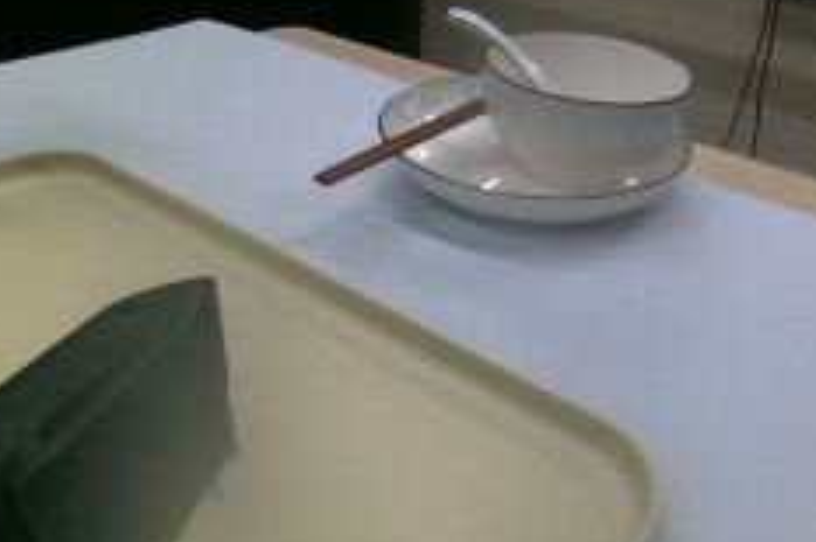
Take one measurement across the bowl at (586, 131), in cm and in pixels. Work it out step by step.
True size ~ 10.5 cm
Edge pixels: (482, 89), (677, 134)
Size in pixels = sqrt((677 - 482)**2 + (134 - 89)**2) = 200 px
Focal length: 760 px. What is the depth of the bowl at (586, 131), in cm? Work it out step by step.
Distance = focal length * true size / size in pixels = 760 * 10.5 / 200 = 39.9 cm
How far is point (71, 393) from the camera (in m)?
0.064
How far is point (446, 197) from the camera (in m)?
0.389
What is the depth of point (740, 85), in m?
1.526
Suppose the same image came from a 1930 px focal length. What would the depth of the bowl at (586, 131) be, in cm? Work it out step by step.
Distance = focal length * true size / size in pixels = 1930 * 10.5 / 200 = 101.3 cm
